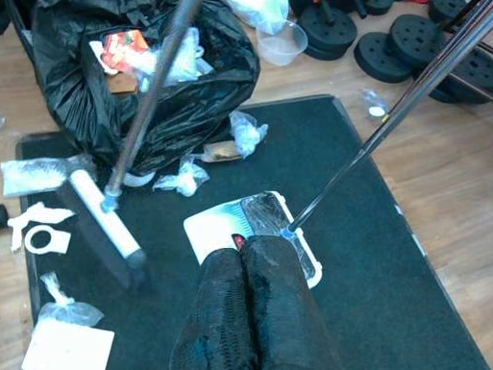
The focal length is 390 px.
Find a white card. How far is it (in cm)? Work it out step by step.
Location: (65, 351)
Edges: (30, 343), (106, 359)
Apparent size = sqrt((106 - 30)^2 + (359 - 343)^2) = 78 px
True size: about 14.2 cm
Depth = focal length * true size / apparent size = 390 * 14.2 / 78 = 71.0 cm
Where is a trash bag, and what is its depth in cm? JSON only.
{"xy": [69, 19], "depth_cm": 86.0}
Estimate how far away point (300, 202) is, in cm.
98.0
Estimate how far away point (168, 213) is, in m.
0.890
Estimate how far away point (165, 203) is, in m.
0.900
